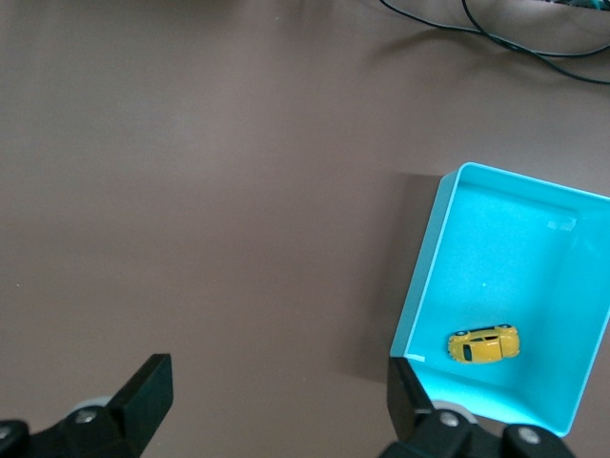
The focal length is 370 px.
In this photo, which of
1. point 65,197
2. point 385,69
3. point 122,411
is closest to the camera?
point 122,411

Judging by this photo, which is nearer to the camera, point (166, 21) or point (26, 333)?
point (166, 21)

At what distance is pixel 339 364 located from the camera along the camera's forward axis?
0.598 meters

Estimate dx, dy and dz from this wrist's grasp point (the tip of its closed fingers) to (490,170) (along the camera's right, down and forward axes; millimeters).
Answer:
(242, -136, 300)

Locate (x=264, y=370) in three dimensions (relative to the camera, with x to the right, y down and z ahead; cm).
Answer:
(-7.0, 23.0, 60.5)

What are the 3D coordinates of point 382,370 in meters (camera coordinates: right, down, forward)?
(0.122, 0.227, 0.596)

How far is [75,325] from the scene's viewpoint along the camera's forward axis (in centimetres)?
61.5

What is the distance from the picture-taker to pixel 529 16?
0.543m

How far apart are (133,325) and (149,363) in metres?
0.535

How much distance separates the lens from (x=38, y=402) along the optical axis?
24.79 inches

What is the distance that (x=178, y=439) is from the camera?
62.2cm

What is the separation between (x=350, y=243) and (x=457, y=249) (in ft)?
0.547

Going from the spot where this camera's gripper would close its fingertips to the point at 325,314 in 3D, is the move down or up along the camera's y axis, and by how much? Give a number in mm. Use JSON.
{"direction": "down", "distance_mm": 75}

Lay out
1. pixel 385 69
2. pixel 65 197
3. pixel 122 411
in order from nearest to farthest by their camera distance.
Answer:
1. pixel 122 411
2. pixel 385 69
3. pixel 65 197

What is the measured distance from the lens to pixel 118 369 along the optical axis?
61.8 centimetres

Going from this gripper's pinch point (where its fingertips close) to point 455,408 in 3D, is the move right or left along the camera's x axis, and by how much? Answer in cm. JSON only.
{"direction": "right", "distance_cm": 20.5}

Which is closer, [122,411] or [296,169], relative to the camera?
[122,411]

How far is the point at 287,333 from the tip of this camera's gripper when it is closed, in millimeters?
448

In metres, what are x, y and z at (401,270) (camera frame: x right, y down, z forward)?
(0.149, 0.063, 0.582)

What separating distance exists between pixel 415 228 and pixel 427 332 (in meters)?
0.168

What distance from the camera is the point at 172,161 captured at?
1.921 ft

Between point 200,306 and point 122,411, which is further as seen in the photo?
point 200,306

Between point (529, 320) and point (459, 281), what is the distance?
12.6 cm

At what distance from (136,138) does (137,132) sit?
0.011 metres

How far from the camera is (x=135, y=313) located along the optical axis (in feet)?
1.995

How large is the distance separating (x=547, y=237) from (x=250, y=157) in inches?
18.78

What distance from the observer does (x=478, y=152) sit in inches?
22.12
